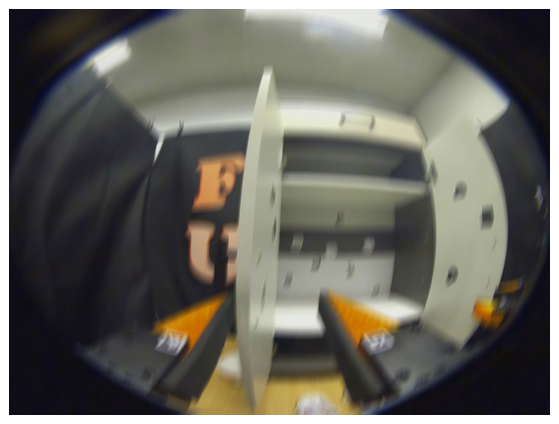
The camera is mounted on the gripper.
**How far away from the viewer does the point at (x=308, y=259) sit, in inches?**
26.5in

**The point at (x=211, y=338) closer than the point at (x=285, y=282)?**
yes

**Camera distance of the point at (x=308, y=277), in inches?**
25.9in

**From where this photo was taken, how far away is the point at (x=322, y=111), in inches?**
21.8in

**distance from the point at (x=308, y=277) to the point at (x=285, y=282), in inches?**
3.6in

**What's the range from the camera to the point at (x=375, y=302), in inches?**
22.7in

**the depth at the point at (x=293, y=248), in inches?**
26.8in

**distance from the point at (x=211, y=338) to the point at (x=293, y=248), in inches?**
24.4in

